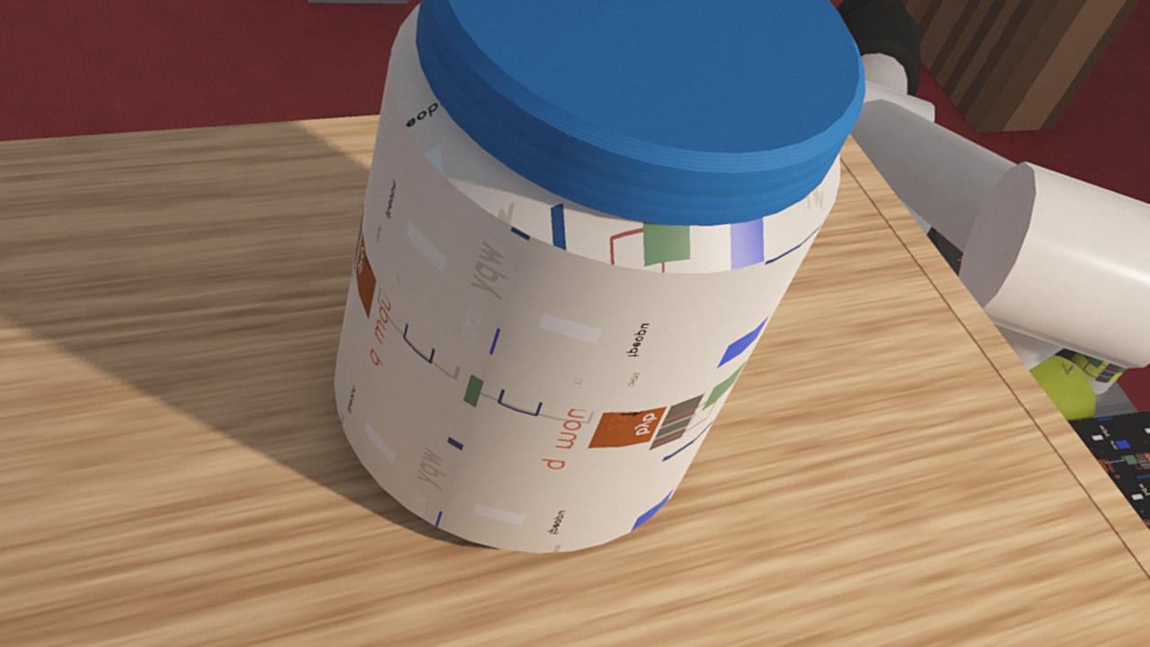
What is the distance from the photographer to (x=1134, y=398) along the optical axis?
203.0 centimetres

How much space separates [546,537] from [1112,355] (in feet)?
1.145

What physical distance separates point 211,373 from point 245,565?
0.047 meters

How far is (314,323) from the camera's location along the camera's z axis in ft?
0.924

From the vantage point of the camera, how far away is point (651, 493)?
0.817ft

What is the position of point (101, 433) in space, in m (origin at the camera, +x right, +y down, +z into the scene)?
(-0.094, 0.022, 0.249)

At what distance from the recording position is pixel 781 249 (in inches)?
7.88

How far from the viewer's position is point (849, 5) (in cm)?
104.5

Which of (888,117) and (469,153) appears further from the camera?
(888,117)

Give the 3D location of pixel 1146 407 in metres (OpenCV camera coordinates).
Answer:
(0.926, 0.136, 2.023)

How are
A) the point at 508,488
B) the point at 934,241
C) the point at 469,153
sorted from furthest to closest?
1. the point at 934,241
2. the point at 508,488
3. the point at 469,153

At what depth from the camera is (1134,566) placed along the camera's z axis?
296 millimetres

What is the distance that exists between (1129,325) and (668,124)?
14.81 inches

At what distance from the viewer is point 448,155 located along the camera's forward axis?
0.633ft

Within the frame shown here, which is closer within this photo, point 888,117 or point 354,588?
point 354,588

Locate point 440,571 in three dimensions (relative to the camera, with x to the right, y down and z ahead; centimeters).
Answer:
(-2.7, 4.9, 24.8)

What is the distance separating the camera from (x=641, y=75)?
0.618 feet

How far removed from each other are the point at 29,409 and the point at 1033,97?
7.916 ft

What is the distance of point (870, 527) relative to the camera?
0.283 metres

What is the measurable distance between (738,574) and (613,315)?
9.2 cm

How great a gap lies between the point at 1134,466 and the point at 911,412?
0.672 metres

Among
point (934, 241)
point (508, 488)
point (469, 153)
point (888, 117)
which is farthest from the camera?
point (934, 241)
